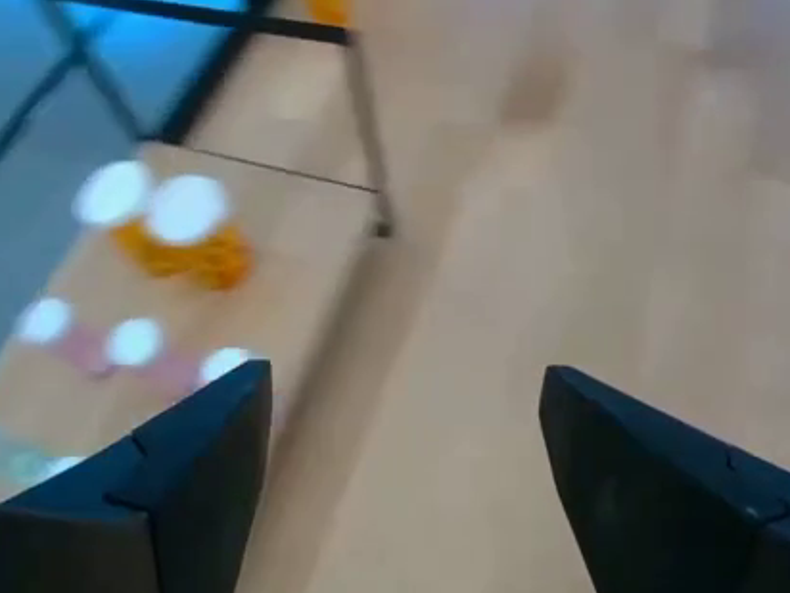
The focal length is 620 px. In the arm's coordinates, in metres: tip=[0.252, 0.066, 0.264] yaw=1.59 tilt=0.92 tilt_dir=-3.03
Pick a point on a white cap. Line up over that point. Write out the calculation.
White cap: pixel (110, 200)
Spot straight below the gripper: (433, 590)
Offset right in the image ≈ -0.172 m
Offset up in the image ≈ 0.195 m
Image right, in the arm's axes = (cos(yaw), sin(yaw)) = (cos(1.59), sin(1.59)) = (-0.019, 1.000)
Image up, in the arm's axes = (-sin(yaw), cos(yaw)) = (-1.000, -0.019)
Move = offset right * image right + offset up * image up = -0.172 * (-0.019, 1.000) + 0.195 * (-1.000, -0.019) = (-0.192, -0.176) m
New position = tip + move = (0.252, 0.066) + (-0.192, -0.176) = (0.060, -0.110) m
Length of the move = sqrt((-0.192)^2 + (-0.176)^2) = 0.260 m
Lined up to begin with (within 0.02 m)? 0.260 >= 0.02, so no
